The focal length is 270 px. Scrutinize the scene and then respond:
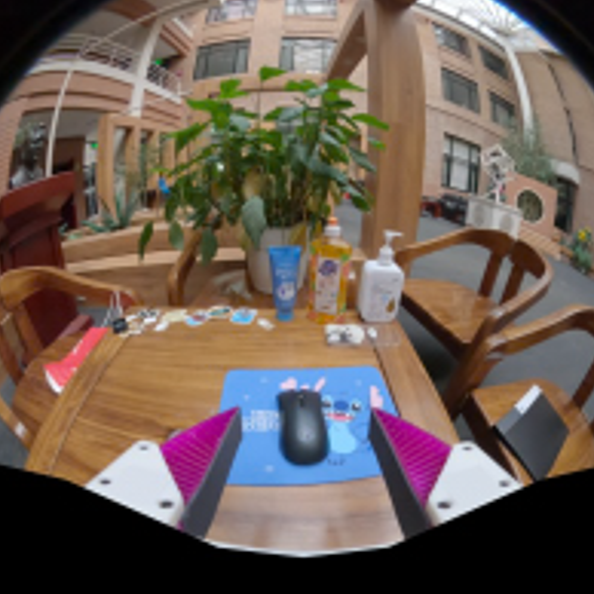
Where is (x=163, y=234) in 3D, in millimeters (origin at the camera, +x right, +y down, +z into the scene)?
(-1095, -531, 1975)

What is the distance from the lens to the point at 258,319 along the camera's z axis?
1.925ft

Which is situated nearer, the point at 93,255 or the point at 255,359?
the point at 255,359

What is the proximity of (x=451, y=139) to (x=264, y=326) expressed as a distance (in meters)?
8.302

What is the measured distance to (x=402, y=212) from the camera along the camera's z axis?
1509mm

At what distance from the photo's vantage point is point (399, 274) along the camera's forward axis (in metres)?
0.528

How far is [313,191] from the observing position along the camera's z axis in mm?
953

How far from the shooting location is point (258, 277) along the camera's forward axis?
41.90 inches

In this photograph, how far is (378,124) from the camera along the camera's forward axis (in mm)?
810

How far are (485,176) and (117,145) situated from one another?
987.6 cm

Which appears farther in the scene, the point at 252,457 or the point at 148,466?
the point at 252,457

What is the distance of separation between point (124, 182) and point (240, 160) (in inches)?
202.67

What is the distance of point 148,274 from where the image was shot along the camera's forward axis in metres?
1.579

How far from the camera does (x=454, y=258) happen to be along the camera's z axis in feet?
10.466

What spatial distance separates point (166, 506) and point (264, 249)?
3.014ft

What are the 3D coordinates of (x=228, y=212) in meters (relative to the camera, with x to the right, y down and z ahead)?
(-0.239, -0.295, 0.882)

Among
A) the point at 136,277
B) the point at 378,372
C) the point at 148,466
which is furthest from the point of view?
the point at 136,277

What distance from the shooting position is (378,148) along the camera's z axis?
0.750 metres

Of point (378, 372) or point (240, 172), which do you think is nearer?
point (378, 372)

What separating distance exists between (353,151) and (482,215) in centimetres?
538.4

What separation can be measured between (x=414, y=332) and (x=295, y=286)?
50.54 inches

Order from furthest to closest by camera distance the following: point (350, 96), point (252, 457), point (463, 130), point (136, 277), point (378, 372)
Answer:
point (463, 130)
point (350, 96)
point (136, 277)
point (378, 372)
point (252, 457)

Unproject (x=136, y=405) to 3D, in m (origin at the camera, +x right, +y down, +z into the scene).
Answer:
(-0.256, 0.166, 0.341)
